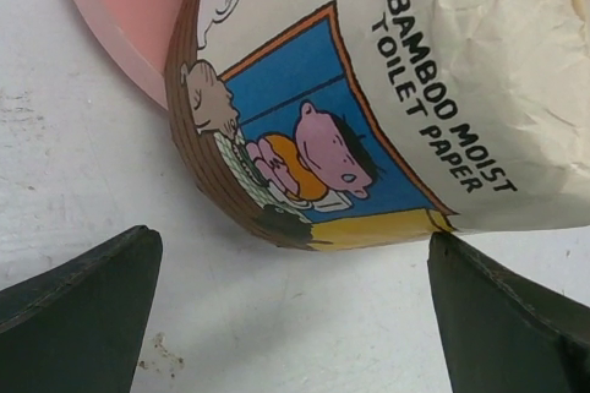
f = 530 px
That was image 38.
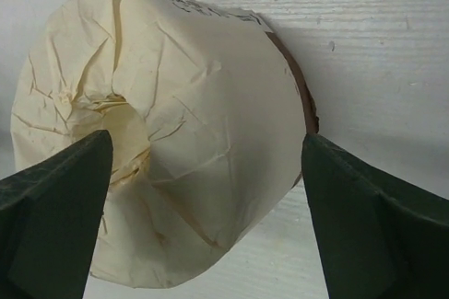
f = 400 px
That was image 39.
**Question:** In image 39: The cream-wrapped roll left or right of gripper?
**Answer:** left

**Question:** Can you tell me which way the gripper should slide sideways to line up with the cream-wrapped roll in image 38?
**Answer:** right

